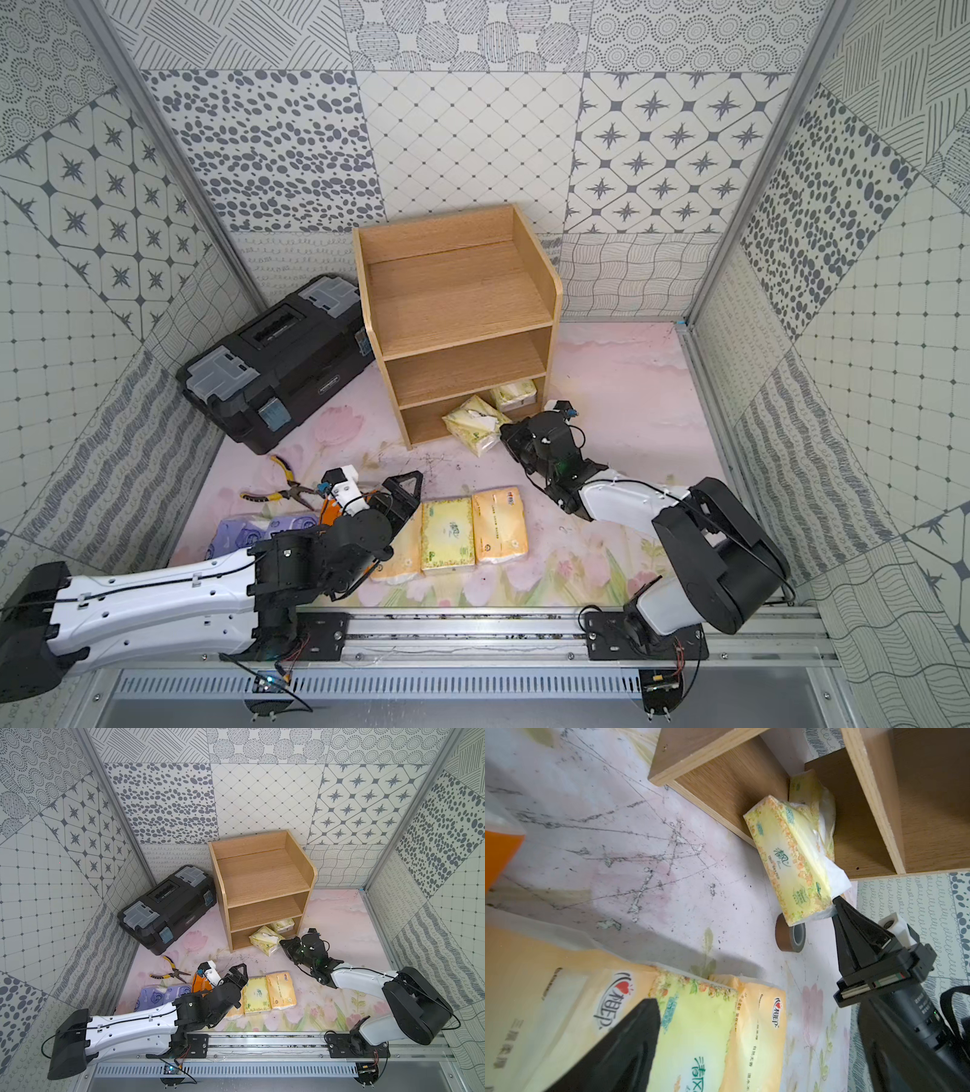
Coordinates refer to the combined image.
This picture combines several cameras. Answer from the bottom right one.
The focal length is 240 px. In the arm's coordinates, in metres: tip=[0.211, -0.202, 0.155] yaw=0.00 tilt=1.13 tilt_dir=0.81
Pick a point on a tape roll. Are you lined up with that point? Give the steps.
Tape roll: pixel (791, 936)
Where the gripper would land if it went straight down: (637, 988)
Error right in the picture ~ 0.247 m
Error up in the picture ~ 0.030 m
Picture right, in the arm's axes = (cos(yaw), sin(yaw)) = (cos(0.00), sin(0.00)) = (1.000, 0.000)
Picture up, in the arm's axes = (-sin(yaw), cos(yaw)) = (0.000, 1.000)
Move = error right * picture right + error up * picture up = 0.247 * (1.000, 0.000) + 0.030 * (0.000, 1.000) = (0.247, 0.030) m
New position = tip + move = (0.211, -0.202) + (0.247, 0.030) = (0.458, -0.172) m
Distance to move = sqrt(0.247**2 + 0.030**2) = 0.249 m
Lined up (within 0.02 m)? 0.249 >= 0.02, so no
